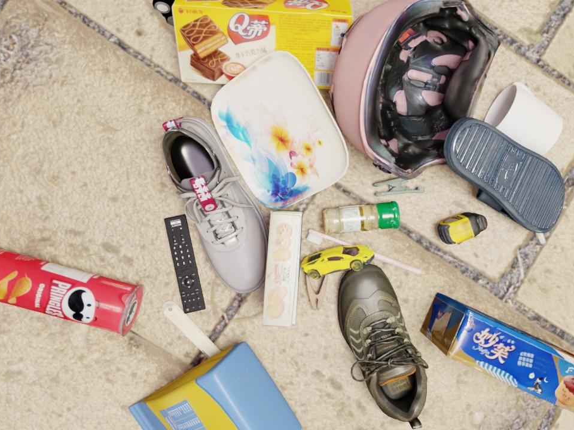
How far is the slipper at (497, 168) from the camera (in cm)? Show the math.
Opposite edges: (445, 138), (561, 209)
True size across the view ≈ 19.7 cm
Apparent size = √((561 − 445)² + (209 − 138)²) = 136 px
Focal length ≈ 550 px
Depth = focal length × true size / apparent size = 550 × 19.7 / 136 = 79.7 cm
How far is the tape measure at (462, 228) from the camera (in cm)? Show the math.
Opposite edges: (439, 236), (485, 217)
True size across the view ≈ 7.3 cm
Apparent size = √((485 − 439)² + (236 − 217)²) = 50 px
Depth = focal length × true size / apparent size = 550 × 7.3 / 50 = 80.3 cm
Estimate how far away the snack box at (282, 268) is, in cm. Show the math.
Opposite edges: (287, 210), (278, 325)
True size across the view ≈ 15.5 cm
Apparent size = √((287 − 278)² + (325 − 210)²) = 115 px
Depth = focal length × true size / apparent size = 550 × 15.5 / 115 = 74.1 cm
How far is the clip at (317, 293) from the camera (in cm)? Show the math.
Opposite edges: (326, 275), (313, 310)
True size across the view ≈ 5.4 cm
Apparent size = √((326 − 313)² + (310 − 275)²) = 37 px
Depth = focal length × true size / apparent size = 550 × 5.4 / 37 = 80.3 cm
